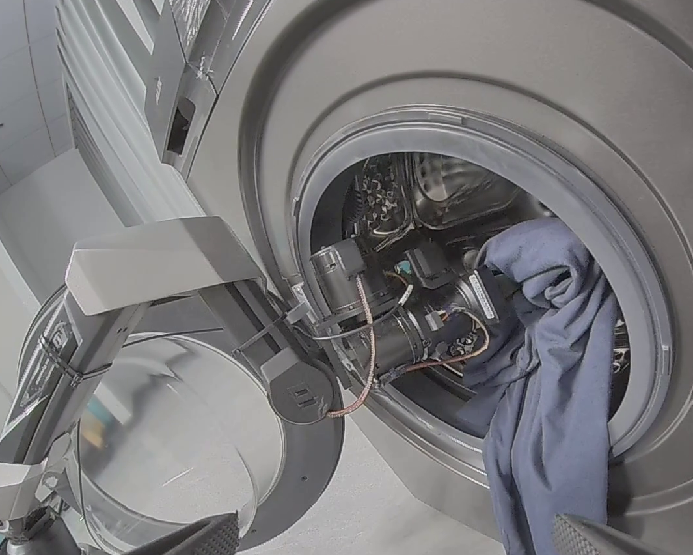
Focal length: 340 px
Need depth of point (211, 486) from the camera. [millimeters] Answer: The camera is 406 mm from point (211, 486).
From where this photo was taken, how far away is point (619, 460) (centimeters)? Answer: I'd estimate 17.5 cm.
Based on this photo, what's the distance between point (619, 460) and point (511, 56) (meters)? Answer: Somewhere around 0.266 m.
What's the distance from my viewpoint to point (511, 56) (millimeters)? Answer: Its depth is about 121 mm.
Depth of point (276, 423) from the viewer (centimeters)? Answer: I'd estimate 40.0 cm.
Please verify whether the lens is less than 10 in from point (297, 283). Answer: No.
